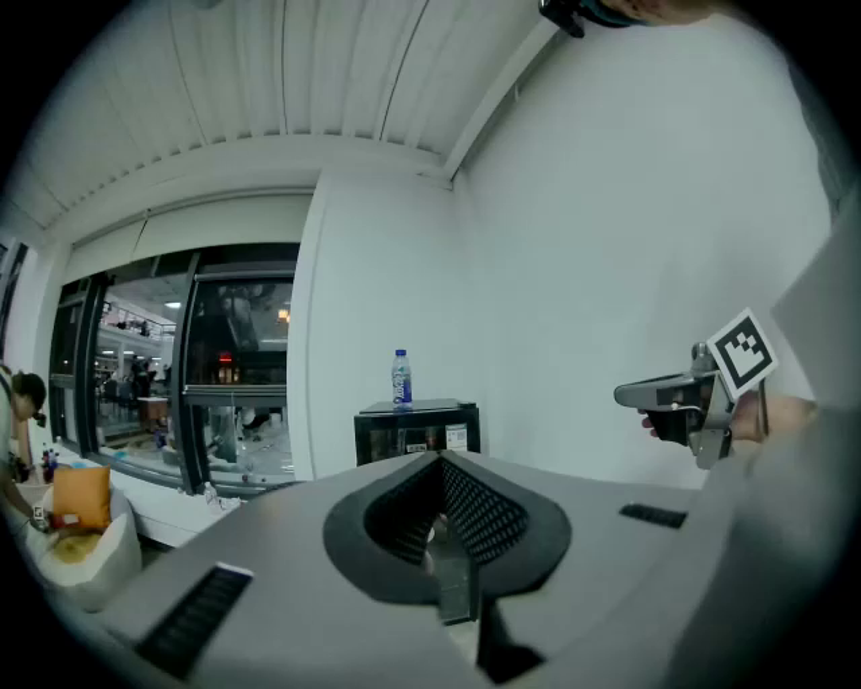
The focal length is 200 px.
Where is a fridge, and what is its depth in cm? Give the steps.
Position in the image: (413, 428)
Opposite edges: (354, 435), (479, 421)
Size in the image = √((479 - 354)² + (435 - 421)²) = 126 px
True size ≈ 37.7 cm
Distance = focal length · true size / size in the image = 200 · 37.7 / 126 = 59.8 cm
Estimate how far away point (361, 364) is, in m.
0.987
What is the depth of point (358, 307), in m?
1.033
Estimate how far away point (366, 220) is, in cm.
113.6
